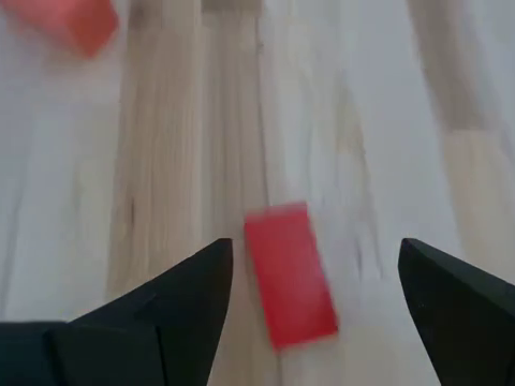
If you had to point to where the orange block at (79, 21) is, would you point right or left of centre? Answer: left
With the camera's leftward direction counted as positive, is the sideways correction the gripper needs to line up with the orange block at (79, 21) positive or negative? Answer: positive
